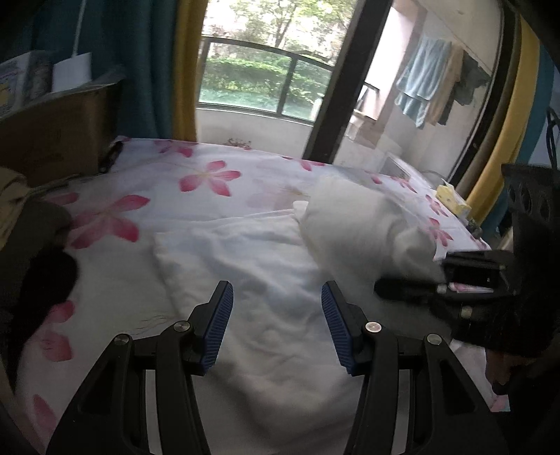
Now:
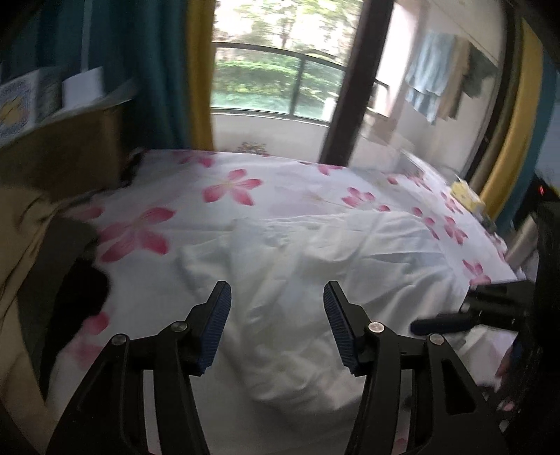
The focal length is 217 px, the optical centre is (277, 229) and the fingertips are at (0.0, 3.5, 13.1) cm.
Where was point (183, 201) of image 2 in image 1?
[159, 190]
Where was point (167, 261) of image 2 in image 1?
[137, 249]
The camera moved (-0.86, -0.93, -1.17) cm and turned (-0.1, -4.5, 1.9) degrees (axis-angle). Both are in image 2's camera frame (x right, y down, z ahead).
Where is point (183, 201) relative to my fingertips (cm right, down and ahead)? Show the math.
Match in image 1: (159, 190)
Lens distortion: too large to triangulate
Depth ≈ 27.7 cm
Right of the camera ≈ -12.9 cm
Down from the camera ≈ -3.8 cm
Offset = (right, down, depth) − fingertips = (-12.9, -3.8, 27.7) − (0.0, 3.5, 13.1) = (-12.9, -7.3, 14.6) cm
Between the fingers? no
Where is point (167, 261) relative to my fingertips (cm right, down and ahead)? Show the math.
Match in image 1: (137, 249)
Lens distortion: too large to triangulate
Depth ≈ 20.1 cm
Right of the camera ≈ -11.4 cm
Down from the camera ≈ 3.3 cm
Offset = (right, down, depth) − fingertips = (-11.4, 3.3, 20.1) − (0.0, 3.5, 13.1) = (-11.4, -0.2, 7.0) cm
Between the fingers? no
